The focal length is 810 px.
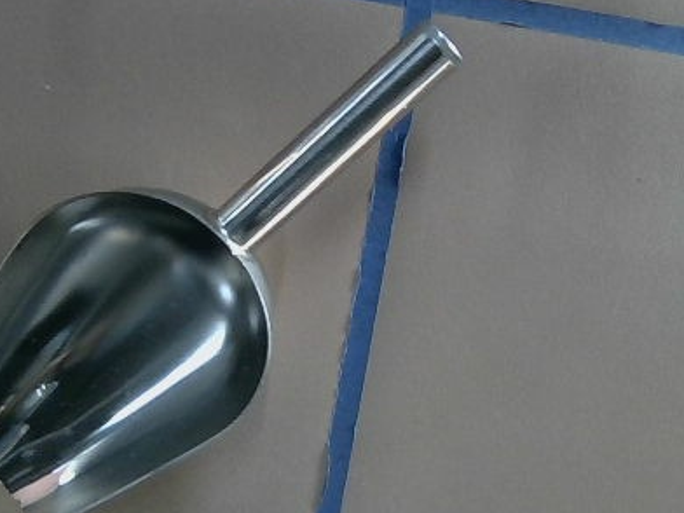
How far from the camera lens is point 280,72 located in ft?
0.992

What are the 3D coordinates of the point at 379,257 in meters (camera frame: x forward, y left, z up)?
(0.312, -0.014, 0.000)

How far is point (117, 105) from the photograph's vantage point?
0.993ft

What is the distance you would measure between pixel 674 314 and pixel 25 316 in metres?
0.245

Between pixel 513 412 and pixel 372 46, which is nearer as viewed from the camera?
pixel 372 46

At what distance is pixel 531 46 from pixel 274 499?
20.3 centimetres

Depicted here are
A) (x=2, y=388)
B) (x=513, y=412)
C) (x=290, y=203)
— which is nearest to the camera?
(x=290, y=203)

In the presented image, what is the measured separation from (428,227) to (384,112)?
0.069m

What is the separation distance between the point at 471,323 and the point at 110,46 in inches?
6.83

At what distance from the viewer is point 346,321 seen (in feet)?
1.036

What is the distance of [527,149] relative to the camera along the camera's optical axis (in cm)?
30.8

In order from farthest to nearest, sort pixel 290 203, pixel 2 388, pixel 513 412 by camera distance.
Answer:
pixel 513 412 > pixel 2 388 > pixel 290 203

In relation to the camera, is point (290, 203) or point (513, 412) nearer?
point (290, 203)

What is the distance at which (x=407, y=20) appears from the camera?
301mm

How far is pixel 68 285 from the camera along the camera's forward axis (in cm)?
27.9

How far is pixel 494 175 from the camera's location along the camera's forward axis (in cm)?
30.9

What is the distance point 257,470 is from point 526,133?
169 millimetres

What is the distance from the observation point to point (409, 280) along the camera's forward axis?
1.030 ft

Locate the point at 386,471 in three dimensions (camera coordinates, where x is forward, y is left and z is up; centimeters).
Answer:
(32.4, -1.8, -8.7)

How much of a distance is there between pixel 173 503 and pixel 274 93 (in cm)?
16.8

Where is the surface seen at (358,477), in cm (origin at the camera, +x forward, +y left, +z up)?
(32.4, -0.7, -8.9)

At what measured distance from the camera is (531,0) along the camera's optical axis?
301 millimetres
